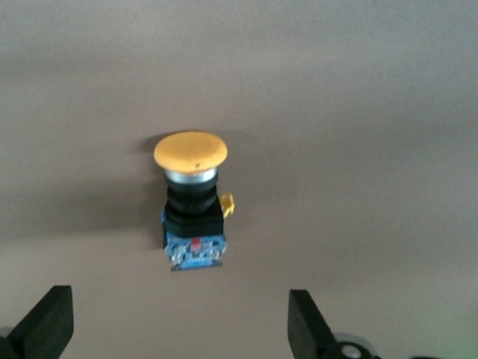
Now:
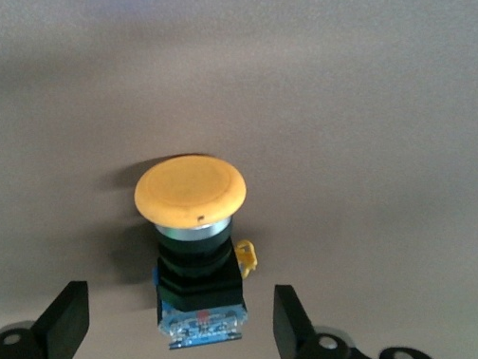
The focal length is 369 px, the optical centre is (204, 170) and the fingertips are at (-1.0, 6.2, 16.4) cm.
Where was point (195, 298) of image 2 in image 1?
[191, 228]
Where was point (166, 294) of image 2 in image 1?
[170, 226]
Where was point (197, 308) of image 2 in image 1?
[192, 236]
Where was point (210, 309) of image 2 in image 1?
[201, 237]
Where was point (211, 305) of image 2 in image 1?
[202, 234]
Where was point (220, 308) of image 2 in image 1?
[208, 237]
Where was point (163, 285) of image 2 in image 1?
[169, 219]
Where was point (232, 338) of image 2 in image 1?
[216, 265]
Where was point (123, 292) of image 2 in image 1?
[138, 233]
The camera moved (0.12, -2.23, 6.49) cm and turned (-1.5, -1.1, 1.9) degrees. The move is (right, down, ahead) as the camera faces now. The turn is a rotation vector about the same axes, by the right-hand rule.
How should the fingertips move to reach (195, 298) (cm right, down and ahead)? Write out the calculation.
In image 1: (191, 228)
Lens distortion: small
With the camera's turn undone = (191, 228) rotated by (1.5, 1.1, -1.9) degrees = (200, 218)
Disparity in y = 218 - 298 = -80 px
Pixels from centre = 218 - 170 = 48 px
Depth = (focal length × move down - pixels from centre × move ahead) / disparity = (369 × (-2.23) - 48 × 6.49) / (-80) = (-822.87 - 311.52) / (-80) = -1134.39 / (-80) = 14.2 cm
Right of the camera = (x - centre x) × depth / focal length = (195 - 204) × 14.2 / 369 = -0.3 cm
Down from the camera = (y - centre y) × depth / focal length = (298 - 170) × 14.2 / 369 = 4.9 cm
Offset = (right, down, depth) - fingertips = (-0.3, 4.9, 14.2) - (-1.0, 6.2, 16.4) = (0.7, -1.3, -2.2) cm
Between the fingers? maybe
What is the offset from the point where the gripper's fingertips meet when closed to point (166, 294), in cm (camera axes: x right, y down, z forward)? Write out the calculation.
In image 1: (170, 226)
Lens distortion: small
With the camera's turn undone = (170, 226) rotated by (1.5, 1.1, -1.9) degrees = (179, 217)
Disparity in y = 217 - 294 = -77 px
Pixels from centre = 217 - 170 = 47 px
Depth = (focal length × move down - pixels from centre × move ahead) / disparity = (369 × (-2.23) - 47 × 6.49) / (-77) = (-822.87 - 305.03) / (-77) = -1127.9 / (-77) = 14.6 cm
Right of the camera = (x - centre x) × depth / focal length = (166 - 204) × 14.6 / 369 = -1.5 cm
Down from the camera = (y - centre y) × depth / focal length = (294 - 170) × 14.6 / 369 = 4.9 cm
Offset = (right, down, depth) - fingertips = (-1.5, 4.9, 14.6) - (-1.0, 6.2, 16.4) = (-0.5, -1.3, -1.8) cm
Between the fingers? maybe
